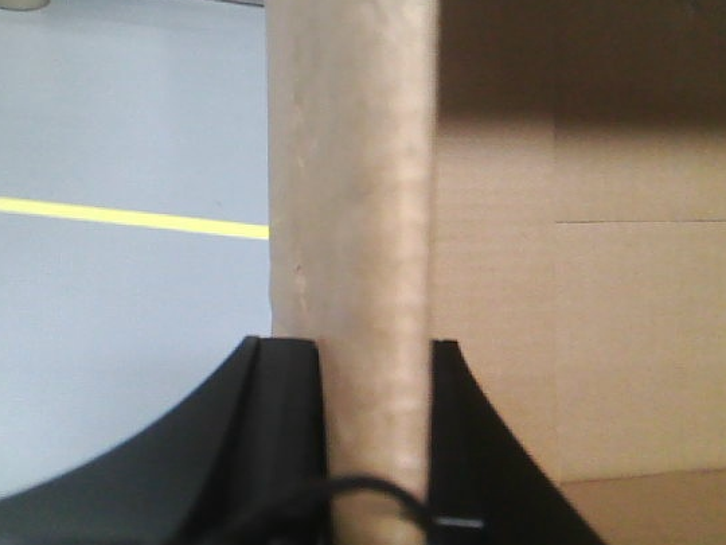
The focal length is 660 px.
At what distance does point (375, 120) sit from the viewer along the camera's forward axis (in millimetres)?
93

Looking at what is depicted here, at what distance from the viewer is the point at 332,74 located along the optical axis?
11.3 centimetres

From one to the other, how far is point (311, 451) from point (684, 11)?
0.343m

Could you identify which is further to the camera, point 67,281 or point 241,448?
point 67,281

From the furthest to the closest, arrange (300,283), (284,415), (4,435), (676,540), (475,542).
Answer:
(4,435), (676,540), (300,283), (284,415), (475,542)

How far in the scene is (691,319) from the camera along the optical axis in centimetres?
35.6

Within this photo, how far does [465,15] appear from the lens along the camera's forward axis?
311mm

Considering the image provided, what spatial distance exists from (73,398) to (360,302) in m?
1.117

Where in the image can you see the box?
(352, 141)

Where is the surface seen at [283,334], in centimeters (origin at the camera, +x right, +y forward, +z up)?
(-2.0, 16.7, -1.6)

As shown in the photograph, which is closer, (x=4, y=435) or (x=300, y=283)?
(x=300, y=283)

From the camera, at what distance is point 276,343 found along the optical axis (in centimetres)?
11.4

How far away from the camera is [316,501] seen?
84 mm

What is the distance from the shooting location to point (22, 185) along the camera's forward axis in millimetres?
1575

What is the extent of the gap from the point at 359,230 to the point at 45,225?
1.768 metres

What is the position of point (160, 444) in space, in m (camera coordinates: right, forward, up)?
(-0.024, 0.081, -0.021)

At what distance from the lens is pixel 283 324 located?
16.9 cm

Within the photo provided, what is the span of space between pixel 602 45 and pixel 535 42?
0.037 meters
